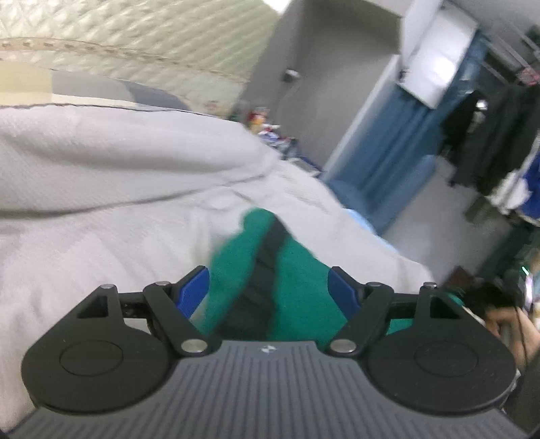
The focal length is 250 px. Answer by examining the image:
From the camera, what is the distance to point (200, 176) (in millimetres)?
468

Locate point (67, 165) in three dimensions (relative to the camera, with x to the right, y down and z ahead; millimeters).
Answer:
(-256, -59, 240)

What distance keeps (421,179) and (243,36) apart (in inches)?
51.00

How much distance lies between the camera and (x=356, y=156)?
2219mm

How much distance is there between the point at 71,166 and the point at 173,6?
64.5 centimetres

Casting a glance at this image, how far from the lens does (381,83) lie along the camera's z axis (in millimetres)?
1194

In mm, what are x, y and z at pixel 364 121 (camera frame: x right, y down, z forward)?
(594, -574, 1458)

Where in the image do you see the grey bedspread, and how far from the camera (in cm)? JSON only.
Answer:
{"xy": [101, 203], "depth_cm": 28.7}

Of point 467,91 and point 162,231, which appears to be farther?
point 467,91

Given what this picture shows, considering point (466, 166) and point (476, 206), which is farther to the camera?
point (476, 206)

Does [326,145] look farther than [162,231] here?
Yes

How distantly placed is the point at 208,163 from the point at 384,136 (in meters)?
2.062

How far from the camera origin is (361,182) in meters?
2.279

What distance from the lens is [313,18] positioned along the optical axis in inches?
43.62

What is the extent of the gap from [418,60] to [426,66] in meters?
0.083

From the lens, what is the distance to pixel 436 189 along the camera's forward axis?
1.948 meters

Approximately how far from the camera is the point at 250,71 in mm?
1025

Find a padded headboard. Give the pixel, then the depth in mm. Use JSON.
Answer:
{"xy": [135, 34], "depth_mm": 521}

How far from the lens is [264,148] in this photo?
26.65 inches

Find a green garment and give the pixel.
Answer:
(297, 270)
